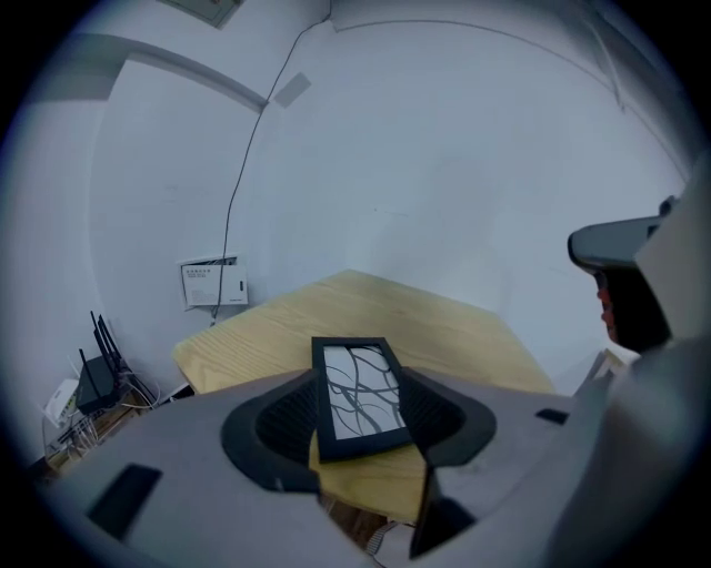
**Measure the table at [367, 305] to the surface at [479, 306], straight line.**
about 458 millimetres

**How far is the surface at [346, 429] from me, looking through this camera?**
about 124 millimetres

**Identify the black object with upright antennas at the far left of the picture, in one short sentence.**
It looks like a black Wi-Fi router.

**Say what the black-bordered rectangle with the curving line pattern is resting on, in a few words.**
On the table

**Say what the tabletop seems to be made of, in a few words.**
Light-coloured wood

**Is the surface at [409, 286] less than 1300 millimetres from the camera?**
yes

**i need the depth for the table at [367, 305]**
about 383 millimetres

